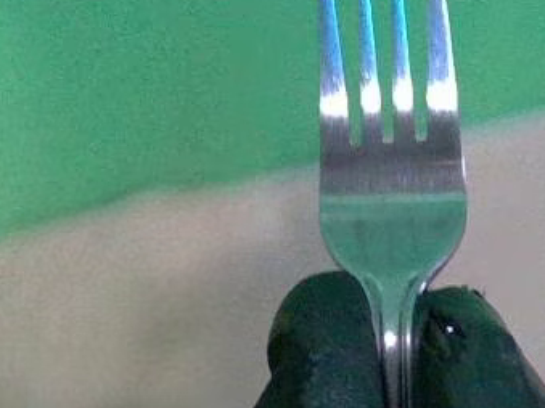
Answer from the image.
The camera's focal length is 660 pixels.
What's the depth to the point at [465, 407] in millimetres?
Answer:
63 millimetres
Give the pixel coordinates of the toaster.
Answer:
no toaster in this image
Do you have the fork in sight? (Y/N)
Answer:
Y
distance camera the point at [82, 317]
(Unit: millimetres)
Answer:
232 millimetres
